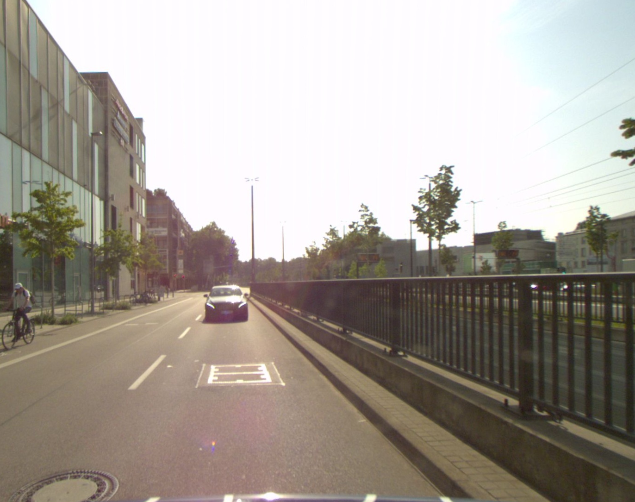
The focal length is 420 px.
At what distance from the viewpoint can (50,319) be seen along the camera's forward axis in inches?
645

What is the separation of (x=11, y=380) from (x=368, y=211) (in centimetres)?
2537

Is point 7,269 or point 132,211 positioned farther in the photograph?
point 132,211

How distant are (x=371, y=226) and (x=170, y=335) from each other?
1967 centimetres

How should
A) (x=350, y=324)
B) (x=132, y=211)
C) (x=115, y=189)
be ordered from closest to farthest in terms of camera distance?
(x=350, y=324) → (x=115, y=189) → (x=132, y=211)

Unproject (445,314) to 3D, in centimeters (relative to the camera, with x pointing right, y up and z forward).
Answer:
(118, -64, 444)

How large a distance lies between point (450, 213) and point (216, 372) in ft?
46.7

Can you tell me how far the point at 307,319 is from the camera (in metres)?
12.2

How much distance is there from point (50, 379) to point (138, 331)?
7.85 meters

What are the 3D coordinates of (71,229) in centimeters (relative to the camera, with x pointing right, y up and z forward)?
(-1055, 98, 1638)

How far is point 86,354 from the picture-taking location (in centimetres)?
944

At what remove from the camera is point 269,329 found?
14.4 metres

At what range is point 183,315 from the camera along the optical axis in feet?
68.3

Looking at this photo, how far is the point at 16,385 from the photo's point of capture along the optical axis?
6.32 m

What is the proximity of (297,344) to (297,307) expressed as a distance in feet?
12.2

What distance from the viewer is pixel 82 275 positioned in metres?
28.6

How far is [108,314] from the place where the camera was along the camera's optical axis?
21864 mm

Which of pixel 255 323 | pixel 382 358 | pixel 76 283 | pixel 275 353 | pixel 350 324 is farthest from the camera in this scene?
pixel 76 283

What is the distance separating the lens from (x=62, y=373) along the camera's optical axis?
7.27 metres

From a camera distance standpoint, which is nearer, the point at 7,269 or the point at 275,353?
the point at 275,353

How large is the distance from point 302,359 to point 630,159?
25.9ft

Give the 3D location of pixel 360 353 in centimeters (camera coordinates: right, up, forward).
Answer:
(58, -157, 653)

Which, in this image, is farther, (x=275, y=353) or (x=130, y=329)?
(x=130, y=329)
